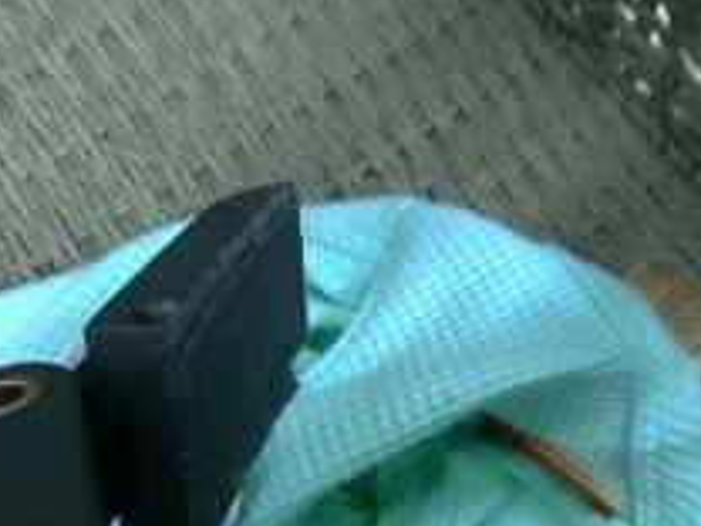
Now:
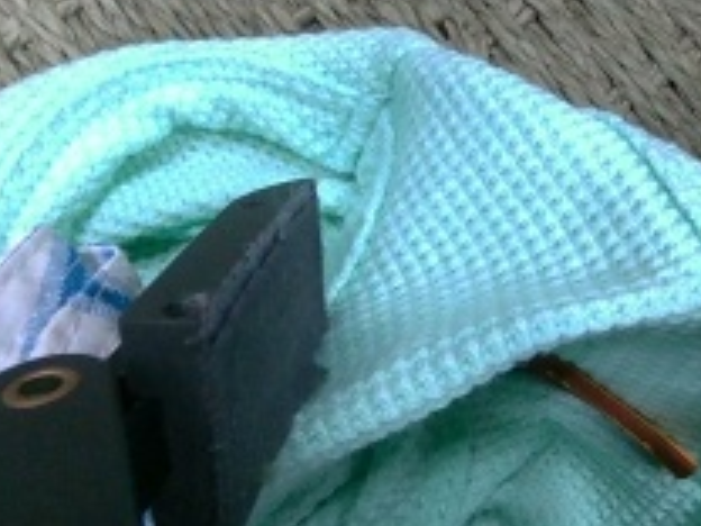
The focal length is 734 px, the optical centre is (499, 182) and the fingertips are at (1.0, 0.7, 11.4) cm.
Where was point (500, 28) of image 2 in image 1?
[474, 193]
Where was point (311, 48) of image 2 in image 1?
[336, 211]
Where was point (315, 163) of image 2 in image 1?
[332, 299]
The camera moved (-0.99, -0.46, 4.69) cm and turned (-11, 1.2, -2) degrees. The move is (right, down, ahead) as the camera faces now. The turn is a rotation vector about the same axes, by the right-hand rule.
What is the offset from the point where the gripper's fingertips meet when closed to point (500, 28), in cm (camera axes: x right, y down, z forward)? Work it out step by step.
Same point in image 1: (474, 193)
Lens distortion: small
Corrected for the turn = (474, 193) rotated by (11, -1.2, 2) degrees = (460, 49)
Disparity in x = 460 - 500 = -40 px
Pixels from centre = 460 - 499 = -39 px
Depth = (focal length * move right - pixels from centre * move ahead) / disparity = (734 * (-0.99) - (-39) * 4.69) / (-40) = (-726.66 - (-182.91)) / (-40) = -543.75 / (-40) = 13.6 cm
Right of the camera = (x - centre x) * depth / focal length = (500 - 499) * 13.6 / 734 = 0.0 cm
Down from the camera = (y - centre y) * depth / focal length = (28 - 182) * 13.6 / 734 = -2.9 cm
Offset = (right, down, depth) - fingertips = (0.0, -2.9, 13.6) - (1.0, 0.7, 11.4) = (-1.0, -3.6, 2.2) cm
If I closed now, would that point be between the fingertips? no
